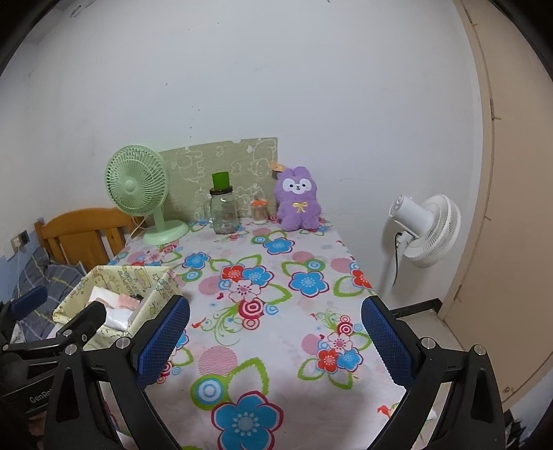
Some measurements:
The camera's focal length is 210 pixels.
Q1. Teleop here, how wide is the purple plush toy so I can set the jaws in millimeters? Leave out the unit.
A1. 120

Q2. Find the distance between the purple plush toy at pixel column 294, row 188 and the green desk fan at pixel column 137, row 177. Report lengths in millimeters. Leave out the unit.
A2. 470

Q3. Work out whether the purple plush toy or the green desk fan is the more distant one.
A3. purple plush toy

